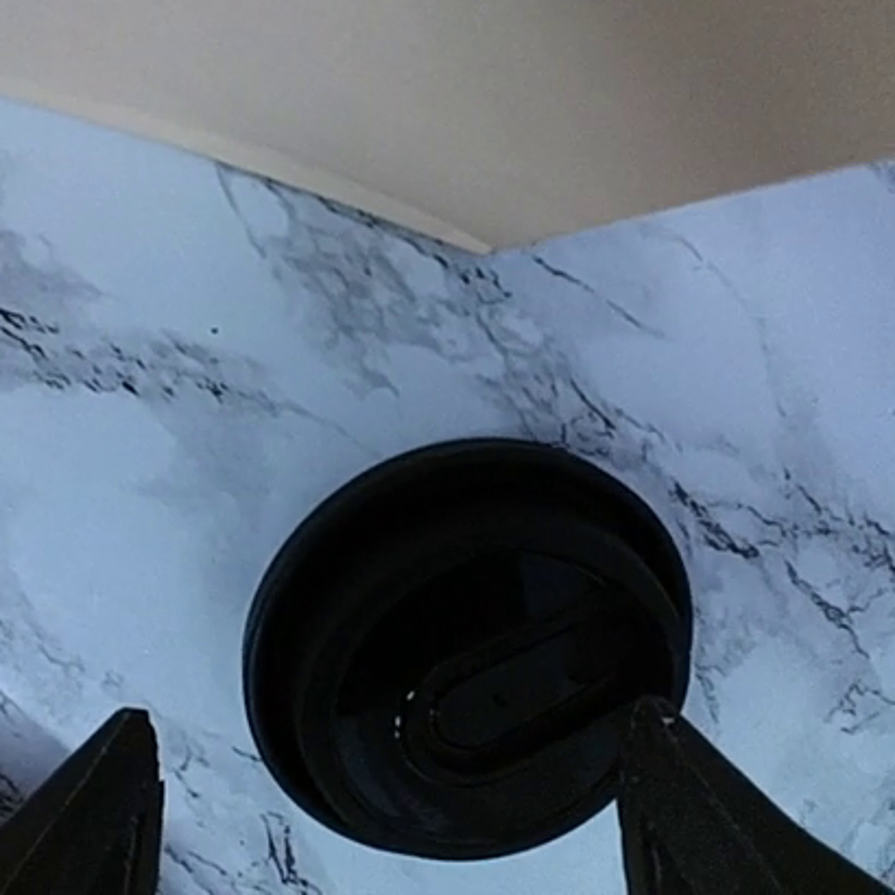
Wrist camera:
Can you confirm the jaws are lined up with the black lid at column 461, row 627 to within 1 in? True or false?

true

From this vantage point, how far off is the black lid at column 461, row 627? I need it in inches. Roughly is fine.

approx. 5 in

